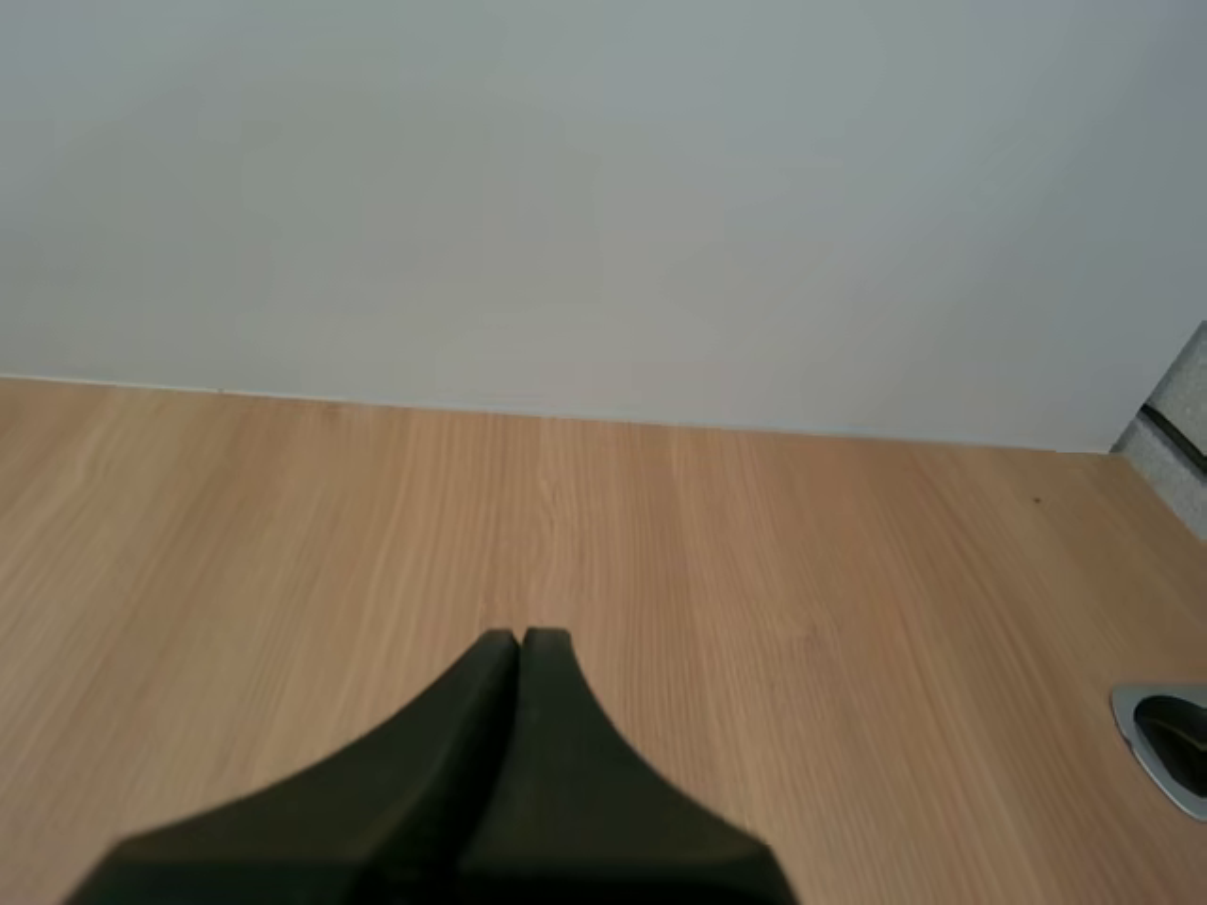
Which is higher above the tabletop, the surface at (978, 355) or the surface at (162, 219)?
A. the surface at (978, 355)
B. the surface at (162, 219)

B

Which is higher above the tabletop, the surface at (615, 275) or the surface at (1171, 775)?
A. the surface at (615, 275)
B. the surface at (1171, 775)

A

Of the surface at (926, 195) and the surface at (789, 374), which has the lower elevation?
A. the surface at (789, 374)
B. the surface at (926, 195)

A

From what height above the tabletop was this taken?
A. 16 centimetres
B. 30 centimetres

B

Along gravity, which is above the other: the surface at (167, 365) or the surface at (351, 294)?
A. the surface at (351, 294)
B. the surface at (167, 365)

A

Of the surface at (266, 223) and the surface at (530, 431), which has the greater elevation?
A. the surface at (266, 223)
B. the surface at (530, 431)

A

